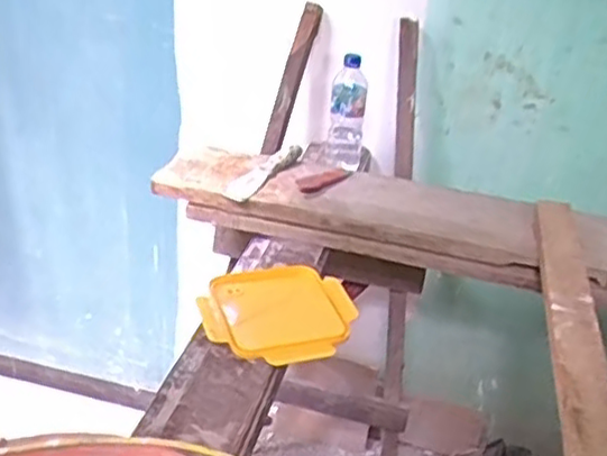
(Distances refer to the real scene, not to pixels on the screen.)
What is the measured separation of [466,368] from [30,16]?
4.176ft

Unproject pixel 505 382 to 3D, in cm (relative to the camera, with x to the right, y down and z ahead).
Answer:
(47.0, 35.9, 176.5)

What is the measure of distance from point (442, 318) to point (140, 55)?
2.924 ft

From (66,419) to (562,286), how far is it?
5.327 ft

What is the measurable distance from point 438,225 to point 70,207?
1051 millimetres

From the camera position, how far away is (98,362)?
6.827ft

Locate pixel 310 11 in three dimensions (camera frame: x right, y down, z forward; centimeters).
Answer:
(1.3, -43.1, 151.8)

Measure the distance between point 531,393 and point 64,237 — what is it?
1190mm

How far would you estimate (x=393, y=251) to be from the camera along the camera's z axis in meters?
1.192

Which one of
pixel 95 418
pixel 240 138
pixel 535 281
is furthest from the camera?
pixel 95 418

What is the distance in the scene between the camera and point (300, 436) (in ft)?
6.254

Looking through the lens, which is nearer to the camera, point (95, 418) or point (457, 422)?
point (457, 422)

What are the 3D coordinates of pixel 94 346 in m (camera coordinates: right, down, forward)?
(-0.562, 0.319, 2.059)

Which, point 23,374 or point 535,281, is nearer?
point 535,281

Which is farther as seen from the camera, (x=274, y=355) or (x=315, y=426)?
(x=315, y=426)

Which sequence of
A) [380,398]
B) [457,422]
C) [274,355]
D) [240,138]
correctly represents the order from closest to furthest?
[274,355] → [380,398] → [240,138] → [457,422]

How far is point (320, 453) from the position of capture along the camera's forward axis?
1.835m

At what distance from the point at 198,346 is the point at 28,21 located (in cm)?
106.4

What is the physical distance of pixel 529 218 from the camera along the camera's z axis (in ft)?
4.078

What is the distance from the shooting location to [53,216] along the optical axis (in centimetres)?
189.4

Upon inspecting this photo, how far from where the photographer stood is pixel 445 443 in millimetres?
1869

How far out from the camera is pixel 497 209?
1.255 metres

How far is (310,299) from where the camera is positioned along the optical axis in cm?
105.6
